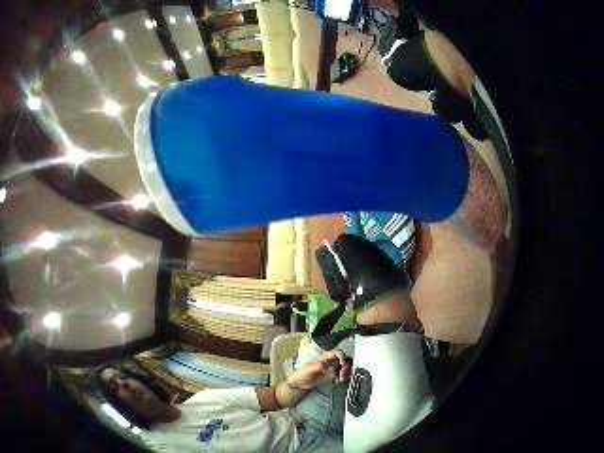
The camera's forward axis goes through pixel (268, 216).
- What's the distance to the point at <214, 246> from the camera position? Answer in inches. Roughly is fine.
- about 143 in
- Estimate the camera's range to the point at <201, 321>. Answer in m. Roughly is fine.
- about 2.95 m
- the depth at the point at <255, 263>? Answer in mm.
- about 3354 mm
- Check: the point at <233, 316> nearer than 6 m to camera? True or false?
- true
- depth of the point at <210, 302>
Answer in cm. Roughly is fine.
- about 310 cm
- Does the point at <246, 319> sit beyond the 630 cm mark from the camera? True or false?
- false
